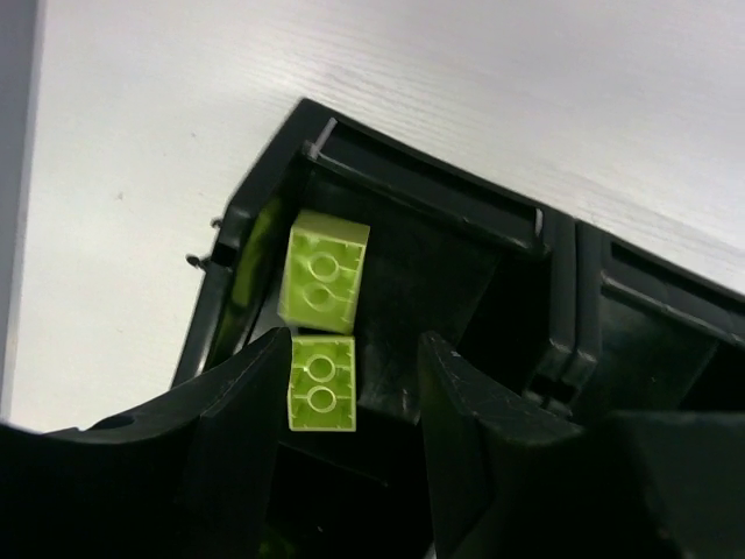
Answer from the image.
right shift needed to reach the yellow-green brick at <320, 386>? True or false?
false

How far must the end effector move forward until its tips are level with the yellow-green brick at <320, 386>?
roughly 0.02 m

